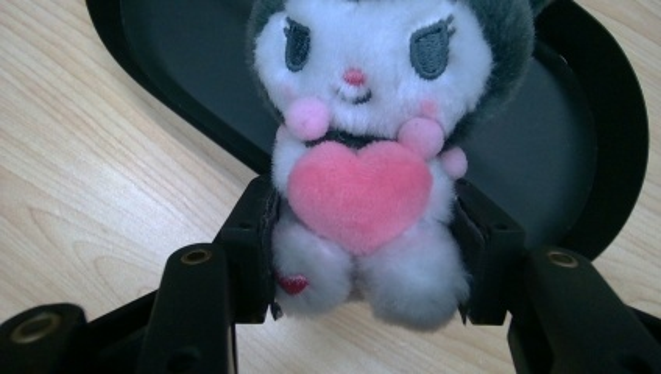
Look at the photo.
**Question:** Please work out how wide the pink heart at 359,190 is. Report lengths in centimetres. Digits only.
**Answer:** 2.7

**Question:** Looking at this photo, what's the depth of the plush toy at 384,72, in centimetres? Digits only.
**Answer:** 6.2

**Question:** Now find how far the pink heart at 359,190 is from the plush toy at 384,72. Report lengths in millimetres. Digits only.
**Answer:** 22

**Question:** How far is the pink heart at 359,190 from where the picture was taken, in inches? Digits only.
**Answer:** 2.4

